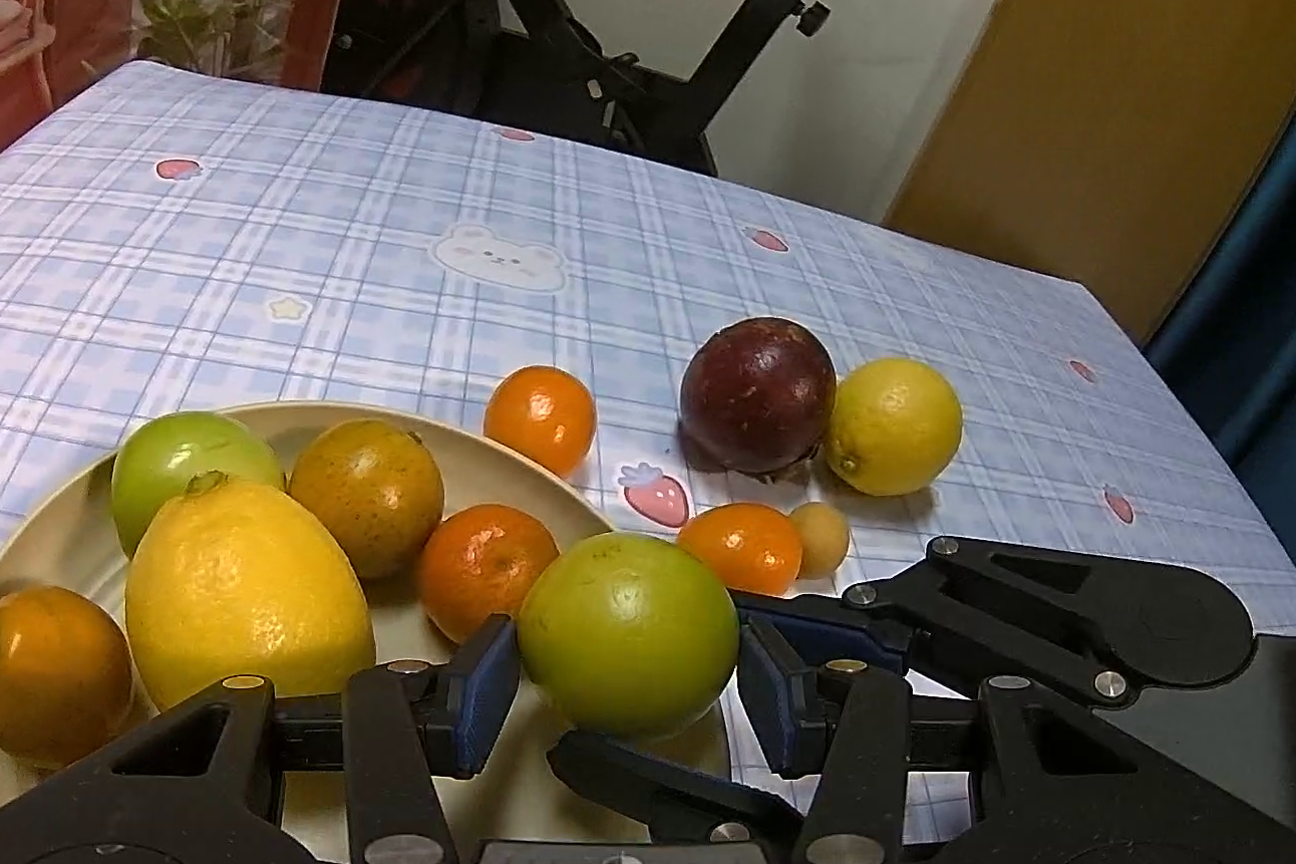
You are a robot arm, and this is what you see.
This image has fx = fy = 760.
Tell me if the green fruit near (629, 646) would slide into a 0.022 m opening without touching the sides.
nope

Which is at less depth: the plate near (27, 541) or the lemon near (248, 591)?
lemon

